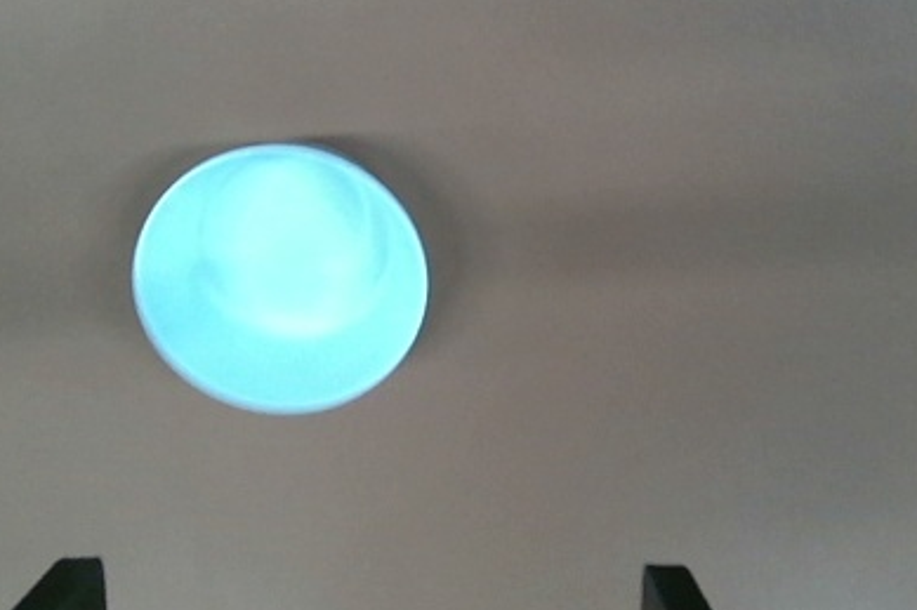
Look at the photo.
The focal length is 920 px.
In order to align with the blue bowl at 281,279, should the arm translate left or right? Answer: left
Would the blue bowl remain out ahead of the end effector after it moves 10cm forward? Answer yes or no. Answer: yes
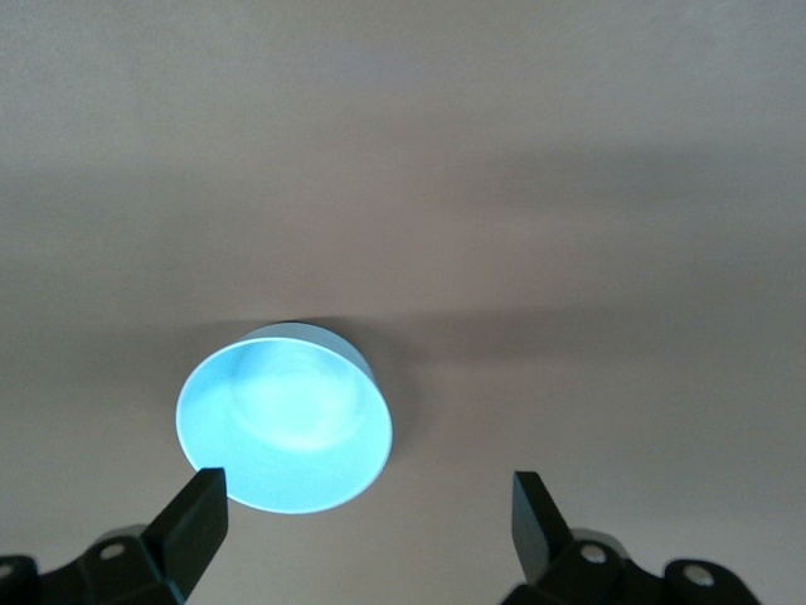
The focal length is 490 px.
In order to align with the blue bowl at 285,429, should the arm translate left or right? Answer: left
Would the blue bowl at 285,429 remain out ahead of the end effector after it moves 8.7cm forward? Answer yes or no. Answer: yes
